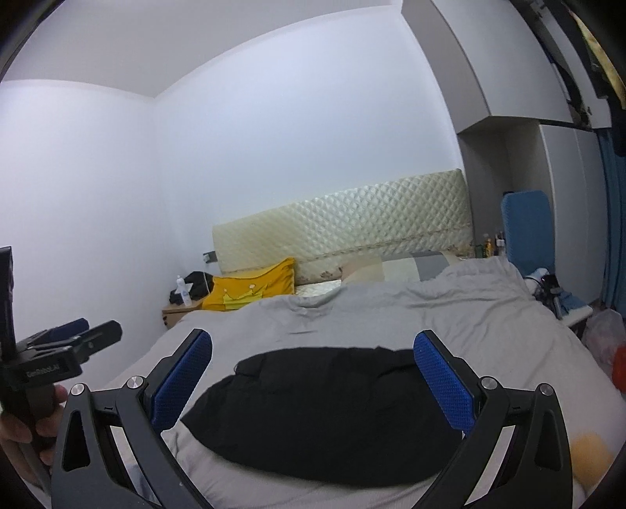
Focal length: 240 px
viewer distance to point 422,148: 1.2 m
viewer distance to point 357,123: 1.3 m
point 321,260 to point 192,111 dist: 1.6 m
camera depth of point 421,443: 0.3 m
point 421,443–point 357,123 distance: 1.5 m
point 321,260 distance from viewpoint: 1.5 m
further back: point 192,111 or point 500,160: point 192,111
